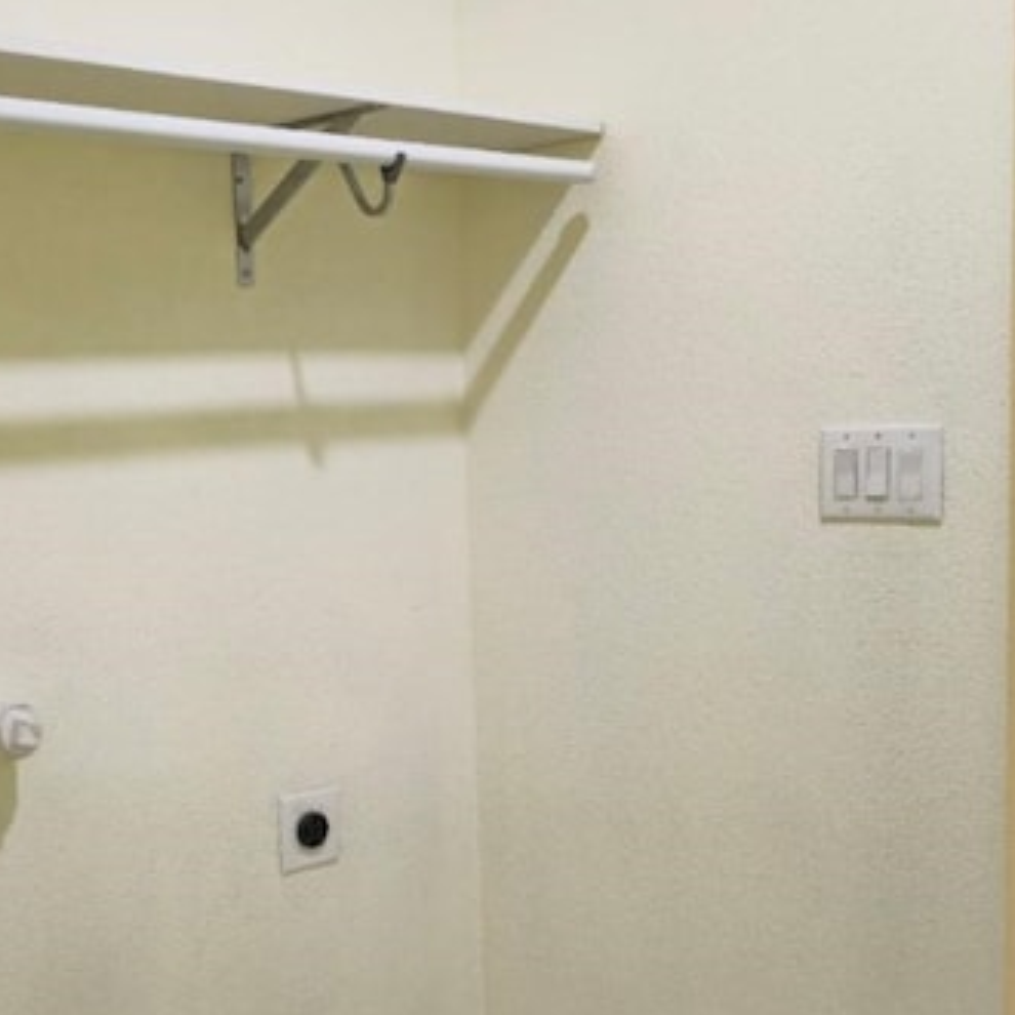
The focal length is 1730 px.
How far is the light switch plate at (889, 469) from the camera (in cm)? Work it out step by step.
Opposite edges: (817, 476), (944, 476)
True span ≈ 15.9 cm
Span in pixels = 944 − 817 = 127 px
Depth = focal length × true span ÷ span in pixels = 1730 × 15.9 ÷ 127 = 216.6 cm
